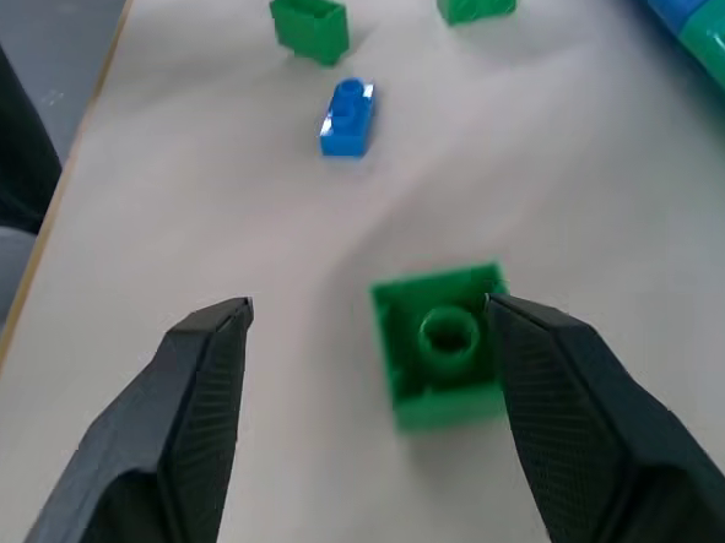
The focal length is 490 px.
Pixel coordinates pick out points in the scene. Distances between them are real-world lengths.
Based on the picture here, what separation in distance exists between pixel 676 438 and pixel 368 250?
10.4 cm

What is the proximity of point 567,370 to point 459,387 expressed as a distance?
4.5cm

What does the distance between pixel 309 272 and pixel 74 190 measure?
0.10m

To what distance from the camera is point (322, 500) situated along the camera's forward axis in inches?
4.35

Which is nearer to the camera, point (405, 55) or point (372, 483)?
point (372, 483)

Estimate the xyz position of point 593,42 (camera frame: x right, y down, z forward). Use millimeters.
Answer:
(95, -94, 201)

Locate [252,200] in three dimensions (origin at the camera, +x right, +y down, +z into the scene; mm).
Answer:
(-39, -25, 172)

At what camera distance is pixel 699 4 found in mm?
155

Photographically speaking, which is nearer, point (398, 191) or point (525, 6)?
point (398, 191)

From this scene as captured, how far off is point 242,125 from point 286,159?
0.03 metres

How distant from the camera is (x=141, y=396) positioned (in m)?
0.07

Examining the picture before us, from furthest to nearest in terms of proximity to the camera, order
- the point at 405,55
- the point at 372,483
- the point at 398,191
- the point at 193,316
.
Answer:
the point at 405,55
the point at 398,191
the point at 372,483
the point at 193,316

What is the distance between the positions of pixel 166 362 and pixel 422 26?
0.674 feet

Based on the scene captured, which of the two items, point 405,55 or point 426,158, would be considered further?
point 405,55

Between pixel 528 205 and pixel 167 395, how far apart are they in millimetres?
128

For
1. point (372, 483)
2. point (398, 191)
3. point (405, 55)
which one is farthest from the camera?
point (405, 55)

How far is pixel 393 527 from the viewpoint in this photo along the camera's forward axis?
10.5 cm

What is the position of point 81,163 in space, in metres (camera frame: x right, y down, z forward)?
(-0.113, -0.043, 0.189)

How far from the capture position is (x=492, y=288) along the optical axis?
0.393 feet

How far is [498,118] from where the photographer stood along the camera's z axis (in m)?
0.18

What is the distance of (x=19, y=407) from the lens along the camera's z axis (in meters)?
0.14

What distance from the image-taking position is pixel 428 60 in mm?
207

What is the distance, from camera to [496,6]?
21.4 cm
